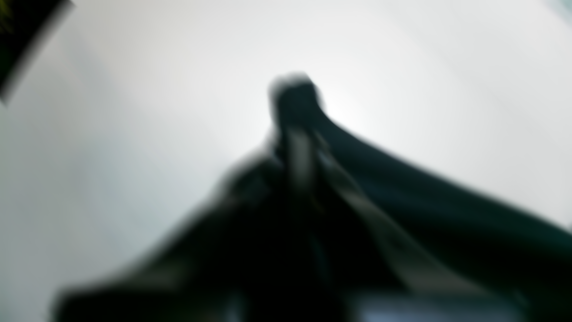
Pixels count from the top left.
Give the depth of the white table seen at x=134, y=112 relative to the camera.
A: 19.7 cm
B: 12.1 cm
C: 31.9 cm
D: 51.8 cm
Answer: A: 19.7 cm
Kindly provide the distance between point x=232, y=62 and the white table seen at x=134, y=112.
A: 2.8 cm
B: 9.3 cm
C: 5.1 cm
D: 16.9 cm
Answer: B: 9.3 cm
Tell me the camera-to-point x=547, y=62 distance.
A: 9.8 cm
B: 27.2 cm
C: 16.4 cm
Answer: B: 27.2 cm
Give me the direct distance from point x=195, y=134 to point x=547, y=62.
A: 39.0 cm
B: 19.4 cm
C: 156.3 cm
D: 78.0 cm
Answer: A: 39.0 cm
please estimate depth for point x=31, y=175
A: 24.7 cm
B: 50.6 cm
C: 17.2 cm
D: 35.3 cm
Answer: C: 17.2 cm
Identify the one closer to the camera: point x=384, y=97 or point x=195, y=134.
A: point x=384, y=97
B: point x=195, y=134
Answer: B: point x=195, y=134
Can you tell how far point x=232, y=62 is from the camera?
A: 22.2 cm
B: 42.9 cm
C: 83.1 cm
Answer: A: 22.2 cm
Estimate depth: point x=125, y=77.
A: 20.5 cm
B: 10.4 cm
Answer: A: 20.5 cm
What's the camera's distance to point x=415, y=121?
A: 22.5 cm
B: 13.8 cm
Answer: A: 22.5 cm
